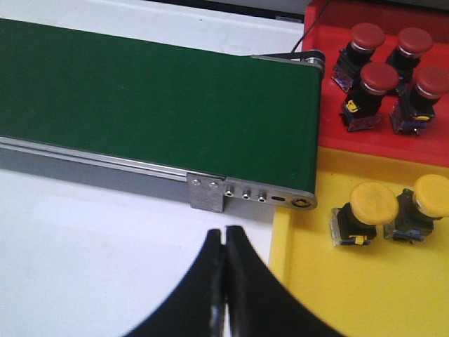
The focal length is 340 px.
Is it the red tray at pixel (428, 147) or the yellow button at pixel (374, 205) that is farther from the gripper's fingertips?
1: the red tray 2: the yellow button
1
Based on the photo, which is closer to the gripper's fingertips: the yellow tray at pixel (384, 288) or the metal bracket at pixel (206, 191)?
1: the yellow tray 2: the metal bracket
2
